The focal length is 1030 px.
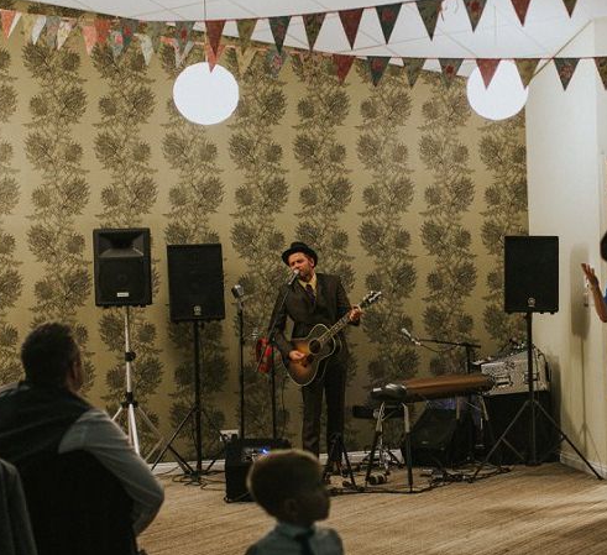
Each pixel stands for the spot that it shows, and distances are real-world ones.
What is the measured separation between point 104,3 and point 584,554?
4.57 meters

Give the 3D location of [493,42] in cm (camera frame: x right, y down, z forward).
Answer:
(136, -168, 744)

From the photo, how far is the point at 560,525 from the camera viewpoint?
5155 millimetres

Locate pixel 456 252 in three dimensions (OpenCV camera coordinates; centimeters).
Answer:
(121, -19, 819)

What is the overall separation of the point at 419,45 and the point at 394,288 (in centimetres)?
186

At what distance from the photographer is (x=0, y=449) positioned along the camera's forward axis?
104 inches

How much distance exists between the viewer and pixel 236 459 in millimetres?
6158

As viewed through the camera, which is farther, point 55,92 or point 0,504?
point 55,92

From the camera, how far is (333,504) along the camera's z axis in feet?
19.4

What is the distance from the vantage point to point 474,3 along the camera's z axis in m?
5.08

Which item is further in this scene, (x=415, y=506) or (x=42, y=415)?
(x=415, y=506)

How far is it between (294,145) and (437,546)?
13.1 ft

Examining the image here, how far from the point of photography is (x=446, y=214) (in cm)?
819

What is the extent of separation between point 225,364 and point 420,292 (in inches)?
64.9

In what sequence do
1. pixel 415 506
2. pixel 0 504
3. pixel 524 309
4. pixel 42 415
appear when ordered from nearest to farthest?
pixel 0 504, pixel 42 415, pixel 415 506, pixel 524 309

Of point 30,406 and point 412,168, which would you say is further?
point 412,168

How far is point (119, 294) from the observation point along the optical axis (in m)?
6.78

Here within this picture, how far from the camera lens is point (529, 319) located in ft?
23.6

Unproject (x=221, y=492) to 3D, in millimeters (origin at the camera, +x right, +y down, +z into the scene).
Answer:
(-514, 1356, 6487)

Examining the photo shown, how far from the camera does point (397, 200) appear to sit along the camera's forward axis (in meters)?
8.12

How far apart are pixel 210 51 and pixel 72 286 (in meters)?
2.31

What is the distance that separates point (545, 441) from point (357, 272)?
1903 millimetres

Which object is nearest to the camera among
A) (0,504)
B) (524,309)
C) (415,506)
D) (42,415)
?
(0,504)
